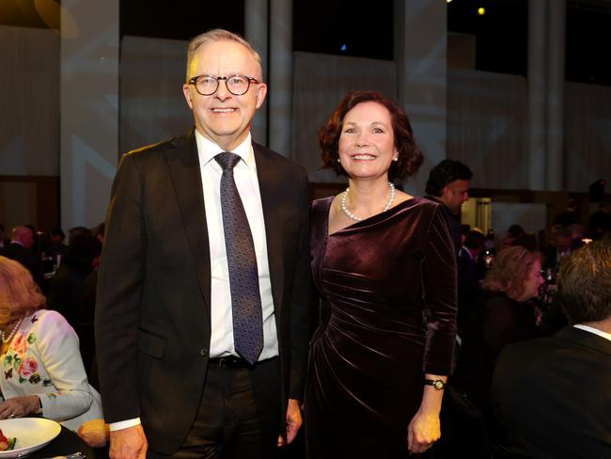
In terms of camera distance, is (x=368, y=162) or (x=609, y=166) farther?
(x=609, y=166)

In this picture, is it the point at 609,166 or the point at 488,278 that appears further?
the point at 609,166

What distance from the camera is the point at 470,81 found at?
11969mm

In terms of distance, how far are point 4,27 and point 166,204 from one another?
939cm

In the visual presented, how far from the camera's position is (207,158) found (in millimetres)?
1501

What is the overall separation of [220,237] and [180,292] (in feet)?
0.53

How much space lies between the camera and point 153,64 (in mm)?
9750

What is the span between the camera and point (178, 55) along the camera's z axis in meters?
9.88

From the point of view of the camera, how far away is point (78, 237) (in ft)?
13.1

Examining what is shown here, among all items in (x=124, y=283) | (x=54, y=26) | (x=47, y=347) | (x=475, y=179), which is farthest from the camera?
(x=475, y=179)

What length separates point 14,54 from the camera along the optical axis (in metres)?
9.30

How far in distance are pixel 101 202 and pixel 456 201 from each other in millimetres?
6851

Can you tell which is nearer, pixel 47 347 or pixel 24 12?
pixel 47 347

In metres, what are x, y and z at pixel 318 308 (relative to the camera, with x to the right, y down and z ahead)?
(0.04, 0.27, 2.08)

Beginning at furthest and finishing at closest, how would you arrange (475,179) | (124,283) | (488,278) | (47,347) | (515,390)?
(475,179)
(488,278)
(47,347)
(515,390)
(124,283)

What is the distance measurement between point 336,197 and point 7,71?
888 cm

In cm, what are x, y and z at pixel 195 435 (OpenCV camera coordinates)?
(-26, 48, 143)

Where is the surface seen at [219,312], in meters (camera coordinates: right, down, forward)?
(-0.20, 0.20, 1.44)

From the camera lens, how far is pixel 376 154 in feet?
6.08

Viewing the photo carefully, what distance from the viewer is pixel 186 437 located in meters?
1.41

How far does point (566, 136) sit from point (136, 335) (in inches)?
503

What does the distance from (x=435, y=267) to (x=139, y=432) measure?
0.91 metres

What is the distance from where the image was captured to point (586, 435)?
1479 millimetres
